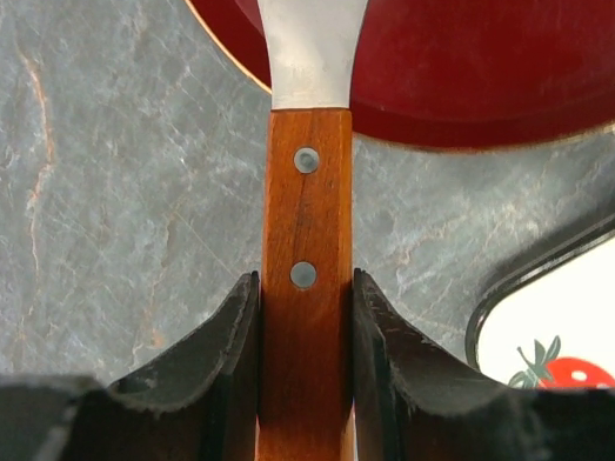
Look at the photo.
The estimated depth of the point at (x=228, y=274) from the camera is 333 mm.
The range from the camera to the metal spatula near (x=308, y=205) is 129 mm.
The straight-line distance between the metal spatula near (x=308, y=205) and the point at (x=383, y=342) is 47 mm.
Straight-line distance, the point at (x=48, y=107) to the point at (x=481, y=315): 314 mm.
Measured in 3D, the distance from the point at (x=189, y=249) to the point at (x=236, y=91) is 115 mm.
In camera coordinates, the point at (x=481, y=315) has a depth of 242 mm.
